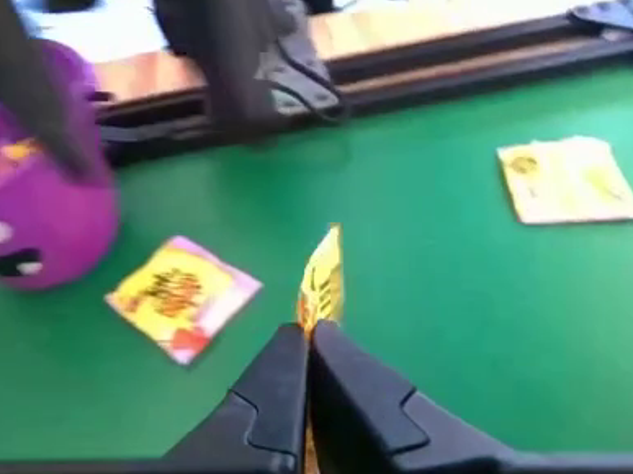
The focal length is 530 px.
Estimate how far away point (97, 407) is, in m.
0.34
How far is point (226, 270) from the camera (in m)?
0.39
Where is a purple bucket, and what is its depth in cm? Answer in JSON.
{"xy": [25, 223], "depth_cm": 32.6}
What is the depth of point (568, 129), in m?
0.44
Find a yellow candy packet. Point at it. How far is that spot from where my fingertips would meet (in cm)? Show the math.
Where the fingertips would meet: pixel (312, 345), depth ~ 10.9 cm
Yellow candy packet: pixel (566, 182), depth ~ 39.8 cm
Ahead = object depth - fingertip depth = 39.8 - 10.9 = 28.9 cm
Right of the fingertips ~ 22.1 cm
Down from the fingertips ~ -7.4 cm
Distance = sqrt(ahead**2 + right**2 + down**2) = sqrt(28.9**2 + 22.1**2 + (-7.4)**2) = 37.1 cm
